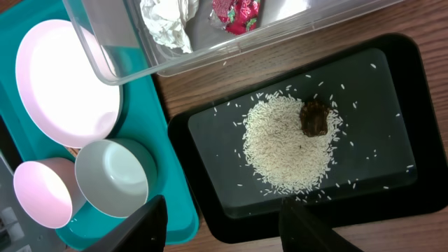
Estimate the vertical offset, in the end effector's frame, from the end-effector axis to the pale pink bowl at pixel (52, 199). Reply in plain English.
The up/down move of the end effector in its own frame that lines it up with the pale pink bowl at pixel (52, 199) is 21.1 centimeters down.

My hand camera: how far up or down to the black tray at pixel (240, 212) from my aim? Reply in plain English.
In the gripper frame, the vertical correction needed to align with the black tray at pixel (240, 212) is 18.3 centimeters down.

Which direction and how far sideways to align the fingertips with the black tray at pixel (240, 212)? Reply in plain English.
To be in line with the black tray at pixel (240, 212), the fingertips should slide 2.6 centimeters to the right.

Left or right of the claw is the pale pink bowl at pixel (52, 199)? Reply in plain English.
Relative to my fingers, the pale pink bowl at pixel (52, 199) is on my left.

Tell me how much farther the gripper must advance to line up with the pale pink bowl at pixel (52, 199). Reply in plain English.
Ignoring sideways offset, the pale pink bowl at pixel (52, 199) is ahead of the fingertips along the approach axis by 23.0 centimeters.

